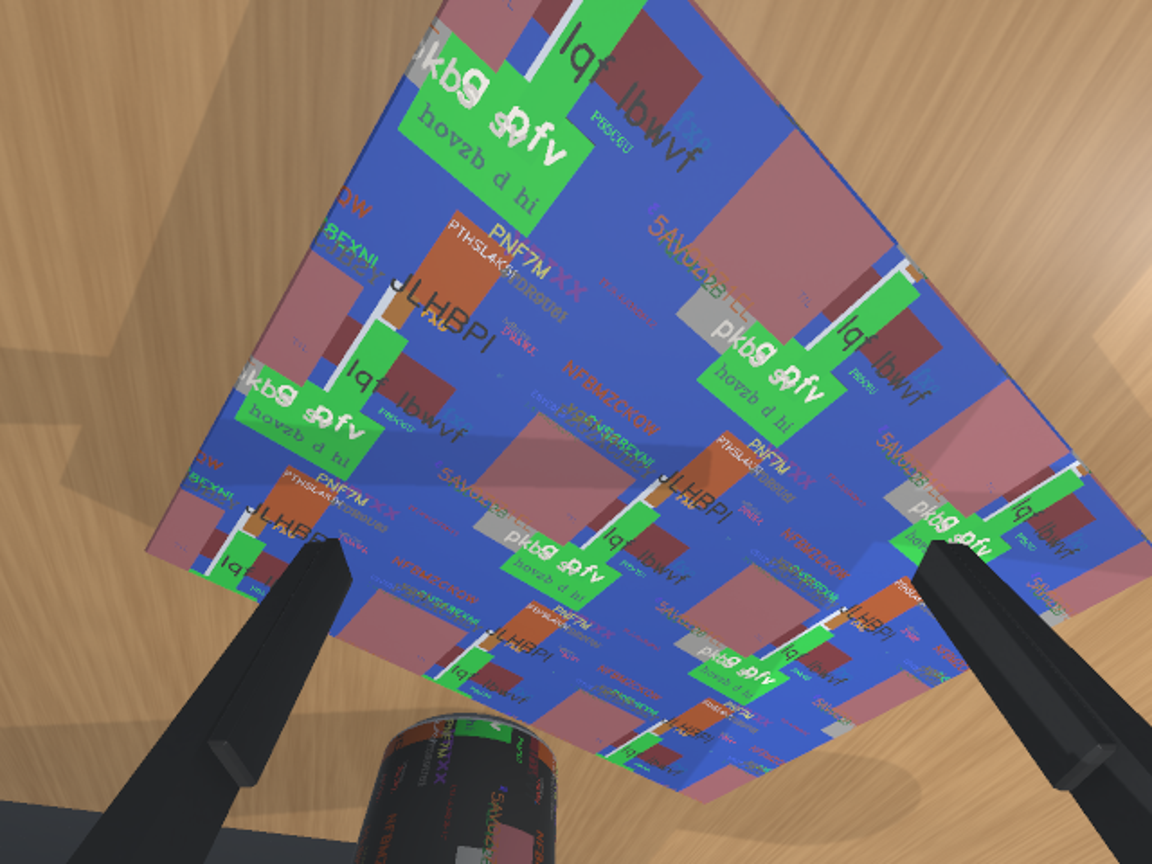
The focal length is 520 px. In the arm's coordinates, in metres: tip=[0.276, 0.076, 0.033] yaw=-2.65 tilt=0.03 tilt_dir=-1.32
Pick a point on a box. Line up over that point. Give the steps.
Box: at (632, 409)
Going straight down, the gripper lands at: (621, 477)
Gap right in the picture ≈ 0.002 m
Gap up in the picture ≈ 0.017 m
Picture right, in the arm's axes = (cos(yaw), sin(yaw)) = (cos(-2.65), sin(-2.65)) = (-0.882, -0.472)
Picture up, in the arm's axes = (-sin(yaw), cos(yaw)) = (0.472, -0.882)
Move = gap right × picture right + gap up × picture up = 0.002 × (-0.882, -0.472) + 0.017 × (0.472, -0.882) = (0.006, -0.016) m
Goal = tip + move = (0.276, 0.076) + (0.006, -0.016) = (0.282, 0.060) m
Distance to move = √(0.006² + (-0.016)²) = 0.017 m
Lined up to begin with (within 0.02 m)? 0.017 < 0.02, so yes
